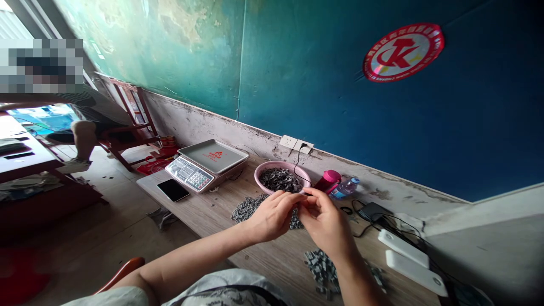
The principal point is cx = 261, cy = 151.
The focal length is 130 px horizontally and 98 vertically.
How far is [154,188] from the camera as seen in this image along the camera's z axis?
2.109 feet

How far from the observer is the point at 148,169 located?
3.847 ft

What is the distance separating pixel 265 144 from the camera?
0.876 metres

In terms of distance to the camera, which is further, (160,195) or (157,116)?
(157,116)

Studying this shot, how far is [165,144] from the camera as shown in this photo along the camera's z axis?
1.676m

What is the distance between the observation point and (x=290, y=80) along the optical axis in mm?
555

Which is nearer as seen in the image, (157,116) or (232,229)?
(232,229)

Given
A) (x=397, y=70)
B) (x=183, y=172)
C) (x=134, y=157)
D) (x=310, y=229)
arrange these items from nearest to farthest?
(x=310, y=229)
(x=397, y=70)
(x=183, y=172)
(x=134, y=157)

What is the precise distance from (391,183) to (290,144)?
20.35 inches

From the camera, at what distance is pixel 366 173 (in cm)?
63.8

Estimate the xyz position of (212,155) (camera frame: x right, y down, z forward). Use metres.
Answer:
(-0.278, 0.027, 0.754)

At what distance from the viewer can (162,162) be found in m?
1.324

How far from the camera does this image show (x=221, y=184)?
70.3 centimetres

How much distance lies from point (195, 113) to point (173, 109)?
30.2cm

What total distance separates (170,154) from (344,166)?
182.3 centimetres

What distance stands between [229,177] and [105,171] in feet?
6.459

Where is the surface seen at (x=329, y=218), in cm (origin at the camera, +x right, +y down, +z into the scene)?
(10.0, 13.1, 19.8)

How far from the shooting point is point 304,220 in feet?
0.700

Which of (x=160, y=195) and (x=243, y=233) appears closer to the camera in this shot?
(x=243, y=233)

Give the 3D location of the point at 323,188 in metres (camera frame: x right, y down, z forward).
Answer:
(0.334, 0.257, 0.722)

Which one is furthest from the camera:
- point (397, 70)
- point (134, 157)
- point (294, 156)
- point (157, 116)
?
point (134, 157)

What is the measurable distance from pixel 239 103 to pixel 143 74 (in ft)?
3.250

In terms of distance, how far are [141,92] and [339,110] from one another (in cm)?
157.1
